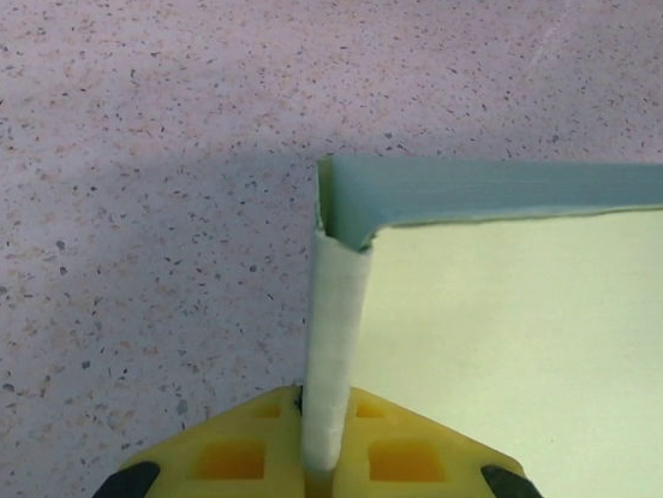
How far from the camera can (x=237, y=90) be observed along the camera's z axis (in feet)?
0.813

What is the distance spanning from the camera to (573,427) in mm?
121

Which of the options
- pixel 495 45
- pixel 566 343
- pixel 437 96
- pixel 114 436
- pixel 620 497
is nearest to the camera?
pixel 566 343

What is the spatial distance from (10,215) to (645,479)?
24.0 centimetres

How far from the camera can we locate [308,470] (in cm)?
6.3

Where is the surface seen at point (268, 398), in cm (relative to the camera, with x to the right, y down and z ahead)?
(-1.1, 2.7, 8.3)

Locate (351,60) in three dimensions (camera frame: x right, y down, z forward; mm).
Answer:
(12, -113, 279)

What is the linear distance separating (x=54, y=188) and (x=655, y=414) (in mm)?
228

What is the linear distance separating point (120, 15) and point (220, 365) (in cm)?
20.6

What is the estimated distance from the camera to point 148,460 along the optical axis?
63 millimetres

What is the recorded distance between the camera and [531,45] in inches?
12.93

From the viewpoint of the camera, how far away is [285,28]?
27.9 cm

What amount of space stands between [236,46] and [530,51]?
20.2cm

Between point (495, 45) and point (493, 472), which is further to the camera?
point (495, 45)

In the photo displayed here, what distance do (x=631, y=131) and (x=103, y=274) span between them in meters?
0.323

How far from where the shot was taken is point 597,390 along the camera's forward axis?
0.117 meters

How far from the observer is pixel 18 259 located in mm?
181

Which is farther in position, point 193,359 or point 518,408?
point 193,359

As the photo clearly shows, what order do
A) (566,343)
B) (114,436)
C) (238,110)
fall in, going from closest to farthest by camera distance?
1. (566,343)
2. (114,436)
3. (238,110)

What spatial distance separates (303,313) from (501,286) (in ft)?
0.361

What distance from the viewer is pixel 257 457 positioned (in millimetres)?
70

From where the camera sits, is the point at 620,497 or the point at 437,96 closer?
the point at 620,497

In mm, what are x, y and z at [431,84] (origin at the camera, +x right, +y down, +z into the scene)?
(61, -100, 285)
